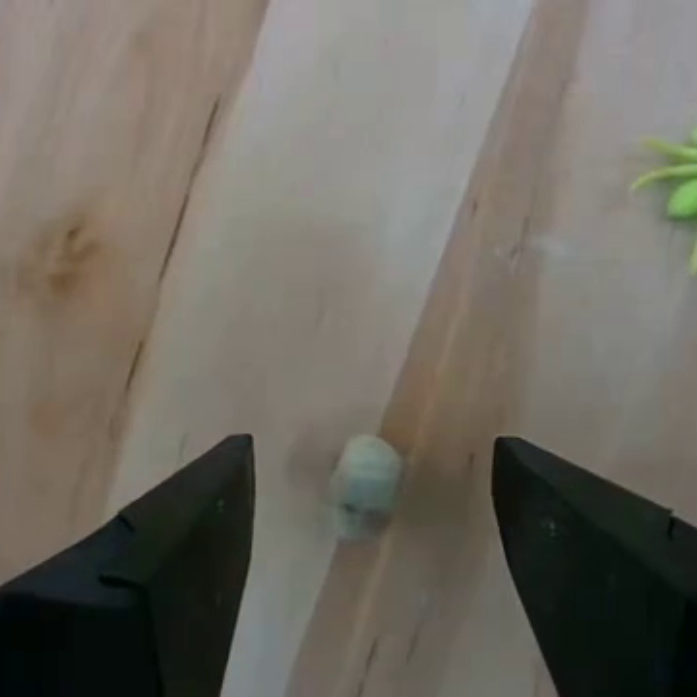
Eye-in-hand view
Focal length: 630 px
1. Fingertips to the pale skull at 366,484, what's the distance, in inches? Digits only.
0.4
